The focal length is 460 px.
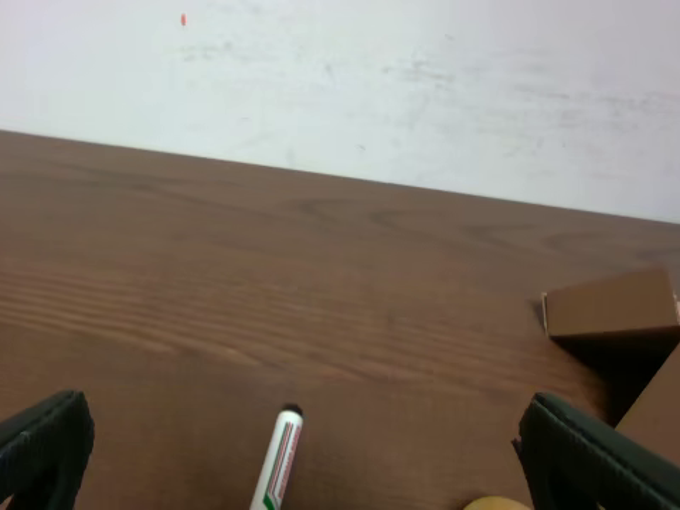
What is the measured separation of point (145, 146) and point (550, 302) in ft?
1.723

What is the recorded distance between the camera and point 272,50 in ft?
1.772

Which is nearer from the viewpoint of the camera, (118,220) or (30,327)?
(30,327)

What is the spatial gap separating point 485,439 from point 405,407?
2.07 inches

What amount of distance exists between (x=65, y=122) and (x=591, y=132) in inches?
26.67

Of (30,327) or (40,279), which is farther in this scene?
(40,279)

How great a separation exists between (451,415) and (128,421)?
0.680ft

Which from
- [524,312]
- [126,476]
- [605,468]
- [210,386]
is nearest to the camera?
[605,468]

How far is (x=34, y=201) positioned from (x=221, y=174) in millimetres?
214

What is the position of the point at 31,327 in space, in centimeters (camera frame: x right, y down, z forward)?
(-22.4, 5.3, 31.4)

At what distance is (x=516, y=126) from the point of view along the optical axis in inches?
22.76

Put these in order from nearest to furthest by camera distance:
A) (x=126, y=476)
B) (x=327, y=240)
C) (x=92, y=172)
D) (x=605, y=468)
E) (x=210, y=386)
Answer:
(x=605, y=468), (x=126, y=476), (x=210, y=386), (x=327, y=240), (x=92, y=172)

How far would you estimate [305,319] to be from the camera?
14.63 inches

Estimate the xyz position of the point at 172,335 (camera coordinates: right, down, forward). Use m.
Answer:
(-0.125, 0.059, 0.332)

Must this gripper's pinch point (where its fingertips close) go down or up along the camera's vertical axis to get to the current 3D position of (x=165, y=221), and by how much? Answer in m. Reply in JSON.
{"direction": "up", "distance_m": 0.068}

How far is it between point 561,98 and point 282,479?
524 mm

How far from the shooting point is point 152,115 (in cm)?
58.7

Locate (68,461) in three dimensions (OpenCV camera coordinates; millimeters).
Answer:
(-53, 40, 84)

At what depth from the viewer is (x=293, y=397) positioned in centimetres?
30.4

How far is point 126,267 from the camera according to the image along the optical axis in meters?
0.392

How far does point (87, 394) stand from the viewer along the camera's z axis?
0.277 m

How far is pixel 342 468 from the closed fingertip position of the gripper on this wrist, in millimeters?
195

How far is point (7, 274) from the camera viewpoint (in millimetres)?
358

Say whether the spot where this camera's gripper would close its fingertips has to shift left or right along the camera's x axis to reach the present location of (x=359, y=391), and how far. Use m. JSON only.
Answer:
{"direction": "right", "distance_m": 0.022}

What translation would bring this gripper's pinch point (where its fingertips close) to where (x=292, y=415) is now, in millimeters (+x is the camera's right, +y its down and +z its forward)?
(-19, 61, 176)

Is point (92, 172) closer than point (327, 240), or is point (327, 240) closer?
point (327, 240)

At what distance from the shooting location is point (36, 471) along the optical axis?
0.243ft
